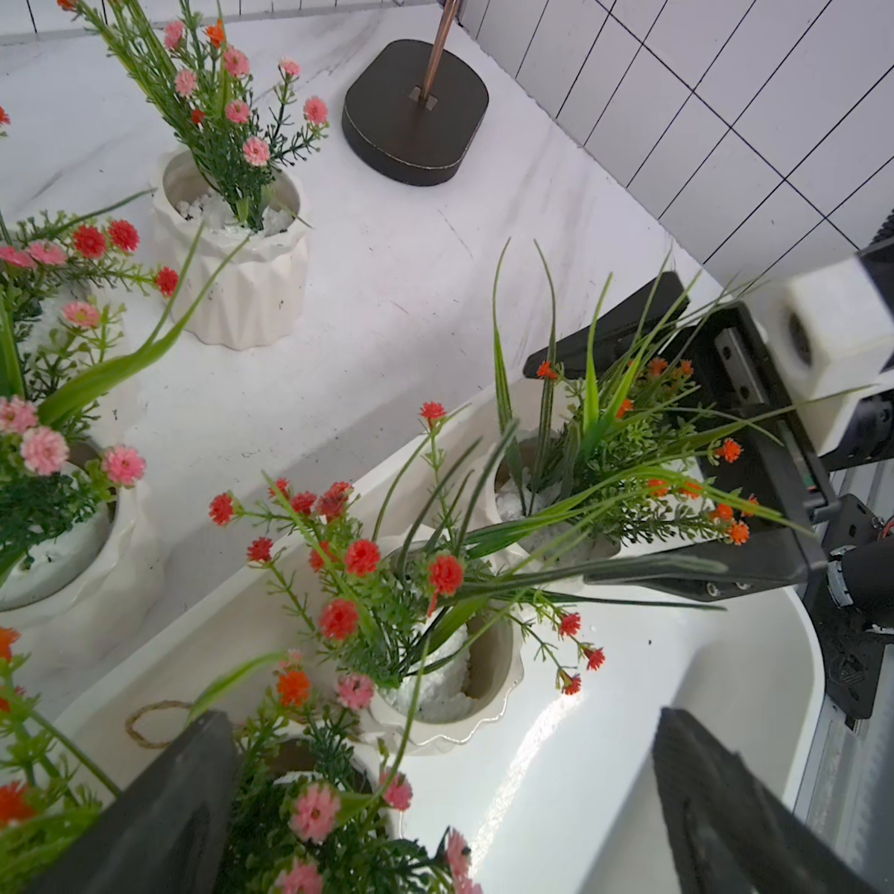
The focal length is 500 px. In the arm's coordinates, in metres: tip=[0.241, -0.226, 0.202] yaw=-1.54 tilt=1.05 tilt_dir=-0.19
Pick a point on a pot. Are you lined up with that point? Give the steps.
Pot: pixel (248, 311)
Spot straight below the gripper: (300, 755)
Error right in the picture ≈ -0.064 m
Error up in the picture ≈ 0.216 m
Picture right, in the arm's axes = (cos(yaw), sin(yaw)) = (cos(-1.54), sin(-1.54)) = (0.031, -1.000)
Picture up, in the arm's axes = (-sin(yaw), cos(yaw)) = (1.000, 0.031)
Move = error right × picture right + error up × picture up = -0.064 × (0.031, -1.000) + 0.216 × (1.000, 0.031) = (0.214, 0.071) m
Goal = tip + move = (0.241, -0.226) + (0.214, 0.071) = (0.455, -0.155) m
Length of the move = √(0.214² + 0.071²) = 0.225 m
Lined up (within 0.02 m)? 0.225 ≥ 0.02, so no
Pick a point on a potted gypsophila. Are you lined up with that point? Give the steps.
Potted gypsophila: pixel (223, 184)
Spot straight below the gripper: (300, 755)
Error right in the picture ≈ -0.084 m
Error up in the picture ≈ 0.239 m
Picture right, in the arm's axes = (cos(yaw), sin(yaw)) = (cos(-1.54), sin(-1.54)) = (0.031, -1.000)
Picture up, in the arm's axes = (-sin(yaw), cos(yaw)) = (1.000, 0.031)
Move = error right × picture right + error up × picture up = -0.084 × (0.031, -1.000) + 0.239 × (1.000, 0.031) = (0.236, 0.091) m
Goal = tip + move = (0.241, -0.226) + (0.236, 0.091) = (0.477, -0.135) m
Length of the move = √(0.236² + 0.091²) = 0.253 m
Lined up (within 0.02 m)? 0.253 ≥ 0.02, so no
